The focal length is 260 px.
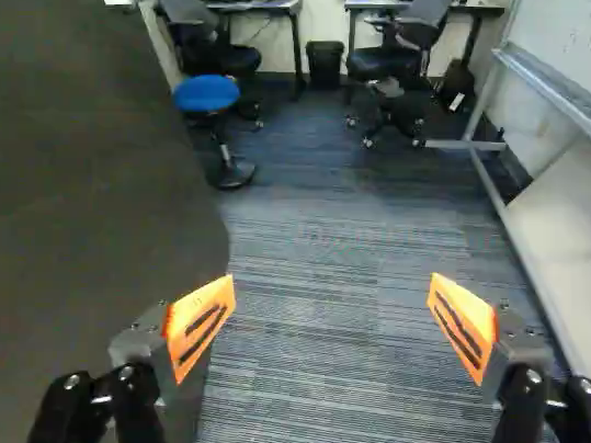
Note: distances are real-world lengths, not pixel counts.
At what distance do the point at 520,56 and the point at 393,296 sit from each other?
1.306 metres

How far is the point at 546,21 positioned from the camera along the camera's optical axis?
945mm

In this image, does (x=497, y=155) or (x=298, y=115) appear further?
(x=298, y=115)

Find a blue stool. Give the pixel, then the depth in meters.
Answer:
(205, 92), 1.355 meters

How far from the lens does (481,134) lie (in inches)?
75.34

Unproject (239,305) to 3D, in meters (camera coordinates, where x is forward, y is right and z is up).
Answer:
(1.141, -0.231, -0.355)

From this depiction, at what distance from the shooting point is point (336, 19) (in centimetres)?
248.1

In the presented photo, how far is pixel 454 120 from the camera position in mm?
2118

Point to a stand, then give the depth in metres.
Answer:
(578, 113), 0.718 metres

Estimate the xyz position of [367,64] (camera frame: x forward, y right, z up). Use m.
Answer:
(1.617, 0.463, 1.004)

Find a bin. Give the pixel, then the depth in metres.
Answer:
(325, 63), 2.580 metres

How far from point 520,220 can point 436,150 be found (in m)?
0.804

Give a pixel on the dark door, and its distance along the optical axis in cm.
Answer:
(76, 168), 49.2 cm

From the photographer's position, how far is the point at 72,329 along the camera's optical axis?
459 millimetres

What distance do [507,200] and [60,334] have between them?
1.914m

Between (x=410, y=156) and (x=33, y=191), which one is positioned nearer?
(x=33, y=191)

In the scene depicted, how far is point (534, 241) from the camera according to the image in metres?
1.074

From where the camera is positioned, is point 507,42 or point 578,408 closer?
point 578,408

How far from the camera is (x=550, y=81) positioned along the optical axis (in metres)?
0.897

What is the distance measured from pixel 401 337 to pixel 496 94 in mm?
2044

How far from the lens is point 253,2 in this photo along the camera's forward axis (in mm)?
2240
